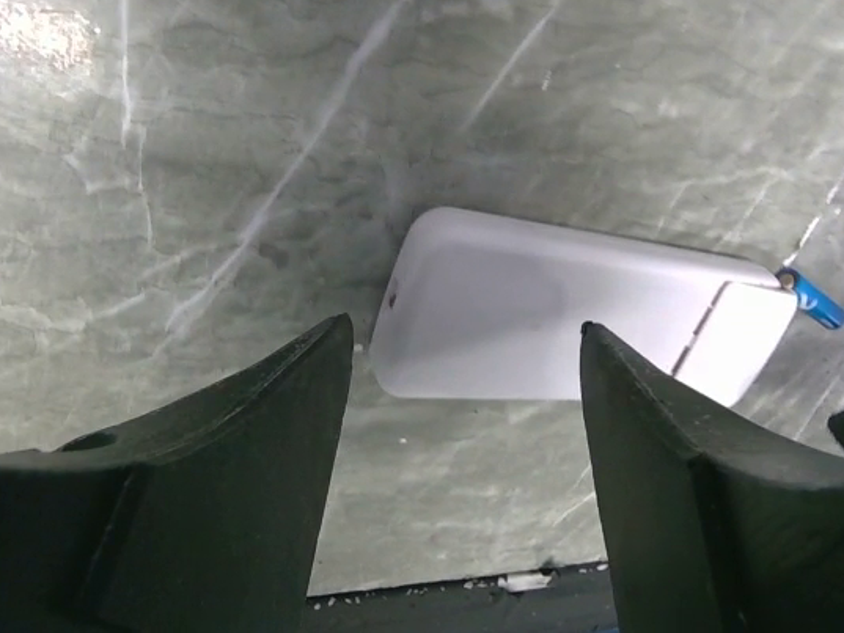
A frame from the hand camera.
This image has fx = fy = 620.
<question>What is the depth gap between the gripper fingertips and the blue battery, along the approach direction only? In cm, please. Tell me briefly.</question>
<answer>Approx. 5.4 centimetres.</answer>
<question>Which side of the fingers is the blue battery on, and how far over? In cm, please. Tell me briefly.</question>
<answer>For the blue battery: 12.8 centimetres to the right.</answer>
